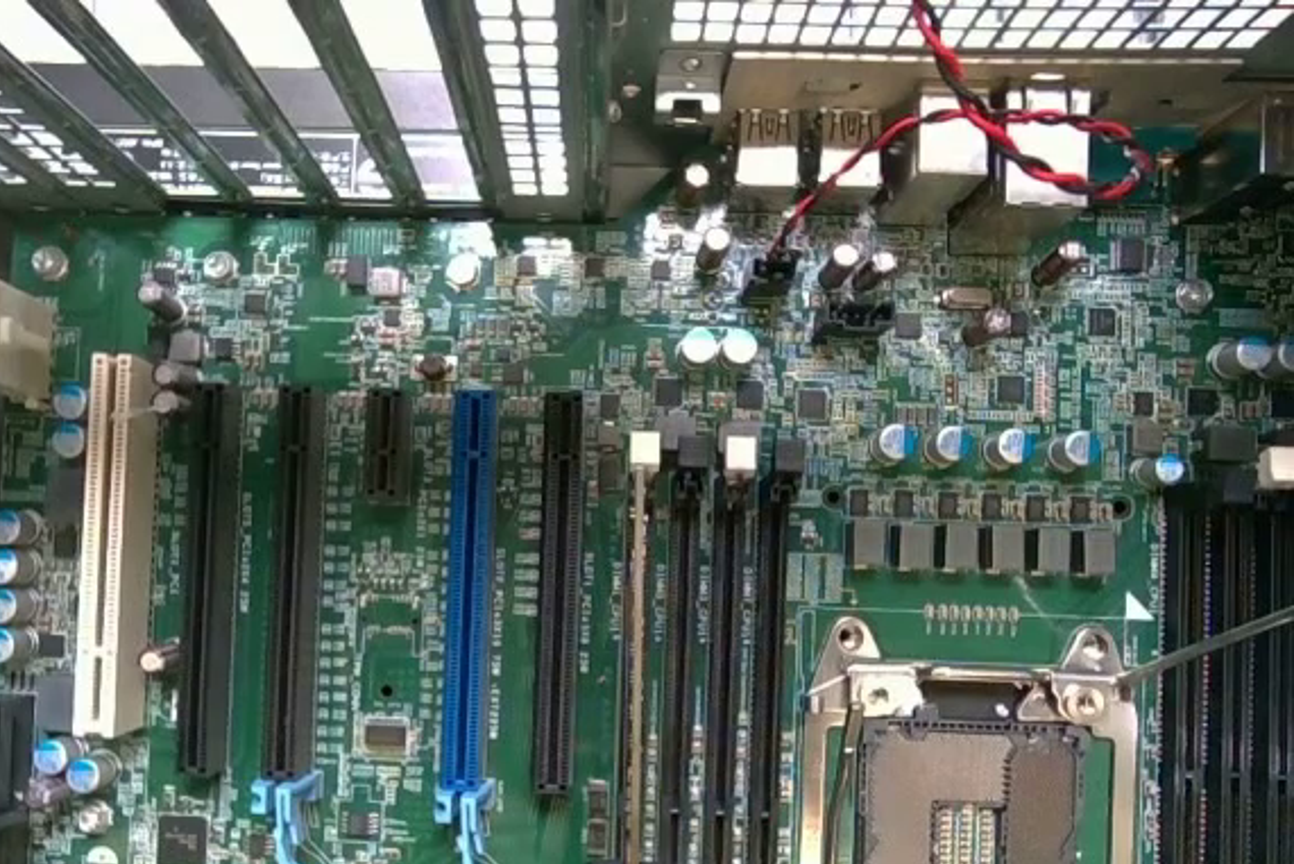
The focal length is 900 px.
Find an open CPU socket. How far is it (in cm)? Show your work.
Location: (966, 842)
Endpoints: (803, 812), (1131, 821)
Apparent size = sqrt((1131 - 803)^2 + (821 - 812)^2) = 328 px
Real size ≈ 7.6 cm
Distance = focal length * real size / apparent size = 900 * 7.6 / 328 = 20.9 cm
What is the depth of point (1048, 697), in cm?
20.4
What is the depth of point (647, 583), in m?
0.207
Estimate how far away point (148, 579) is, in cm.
20.8
